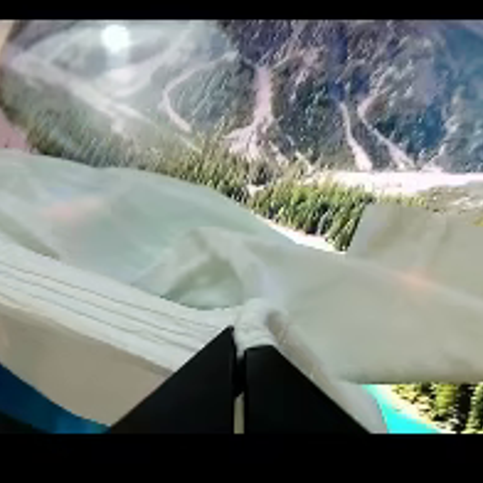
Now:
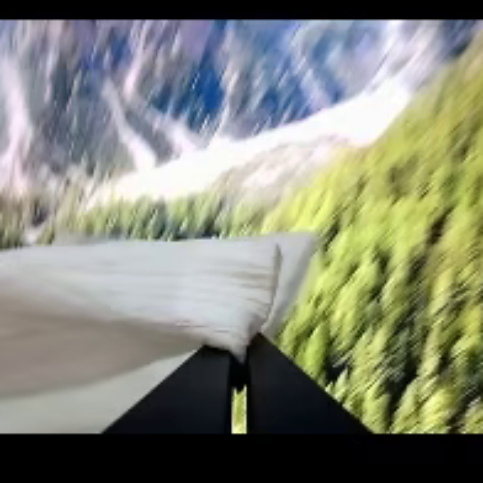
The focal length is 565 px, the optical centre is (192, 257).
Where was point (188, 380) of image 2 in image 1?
on the gripper
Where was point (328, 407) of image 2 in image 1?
on the gripper
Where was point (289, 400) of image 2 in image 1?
on the gripper
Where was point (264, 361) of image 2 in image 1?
on the gripper
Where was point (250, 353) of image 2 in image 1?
on the gripper
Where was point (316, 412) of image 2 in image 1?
on the gripper
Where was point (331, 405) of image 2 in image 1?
on the gripper
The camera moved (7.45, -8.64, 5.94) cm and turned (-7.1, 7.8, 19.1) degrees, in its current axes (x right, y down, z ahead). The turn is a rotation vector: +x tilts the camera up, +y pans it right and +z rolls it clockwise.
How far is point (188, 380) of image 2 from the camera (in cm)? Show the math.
Same point in image 1: it moves with the camera, so can't triangulate
Depth ≈ 12.6 cm
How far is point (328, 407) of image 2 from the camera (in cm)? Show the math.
Same point in image 1: it moves with the camera, so can't triangulate
Depth ≈ 11.3 cm
